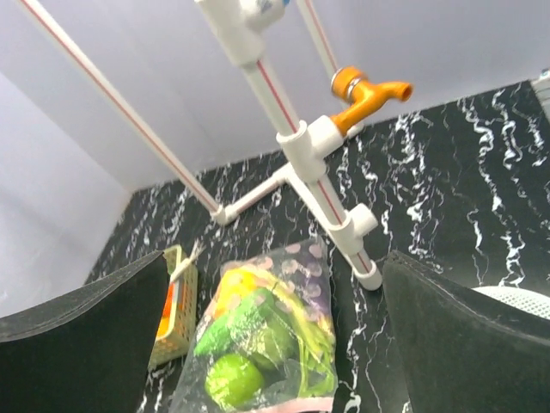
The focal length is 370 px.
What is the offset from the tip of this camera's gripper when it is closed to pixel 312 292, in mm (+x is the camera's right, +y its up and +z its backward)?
(56, -109, -407)

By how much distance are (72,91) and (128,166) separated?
0.857ft

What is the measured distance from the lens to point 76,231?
1.051 meters

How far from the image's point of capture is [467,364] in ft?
0.263

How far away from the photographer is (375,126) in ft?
2.806

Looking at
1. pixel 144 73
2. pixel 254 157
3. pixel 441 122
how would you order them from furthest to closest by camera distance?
1. pixel 254 157
2. pixel 144 73
3. pixel 441 122

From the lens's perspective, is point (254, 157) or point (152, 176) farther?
point (152, 176)

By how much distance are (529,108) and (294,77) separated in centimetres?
46.5

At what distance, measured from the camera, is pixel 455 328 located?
86 mm

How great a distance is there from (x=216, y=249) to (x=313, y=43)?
1.589 feet

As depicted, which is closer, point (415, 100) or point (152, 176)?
point (415, 100)

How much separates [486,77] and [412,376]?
813 mm

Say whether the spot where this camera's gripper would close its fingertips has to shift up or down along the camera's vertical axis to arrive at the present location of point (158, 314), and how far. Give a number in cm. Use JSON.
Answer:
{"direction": "down", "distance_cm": 1.8}

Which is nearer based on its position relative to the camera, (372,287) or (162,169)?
(372,287)

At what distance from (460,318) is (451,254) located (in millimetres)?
536

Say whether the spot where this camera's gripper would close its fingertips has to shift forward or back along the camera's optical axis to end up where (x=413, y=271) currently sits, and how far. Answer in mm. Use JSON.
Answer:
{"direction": "back", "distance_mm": 29}

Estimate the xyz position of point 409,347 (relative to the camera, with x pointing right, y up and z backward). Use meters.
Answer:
(0.042, -0.044, -0.116)

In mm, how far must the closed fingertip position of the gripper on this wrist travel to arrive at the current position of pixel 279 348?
398

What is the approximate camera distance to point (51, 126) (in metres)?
1.048

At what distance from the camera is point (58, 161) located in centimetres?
104.9

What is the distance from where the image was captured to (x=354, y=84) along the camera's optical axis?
1.362 ft

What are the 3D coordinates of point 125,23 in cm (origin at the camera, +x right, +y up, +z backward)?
(-32.2, 39.4, -80.5)

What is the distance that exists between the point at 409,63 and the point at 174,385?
30.07 inches

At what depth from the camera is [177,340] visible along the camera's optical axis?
645mm

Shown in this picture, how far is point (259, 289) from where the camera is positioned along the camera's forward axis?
1.811ft

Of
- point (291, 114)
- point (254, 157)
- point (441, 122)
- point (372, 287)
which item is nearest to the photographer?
point (291, 114)

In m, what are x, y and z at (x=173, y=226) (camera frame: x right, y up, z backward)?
(-0.267, -0.053, -0.980)
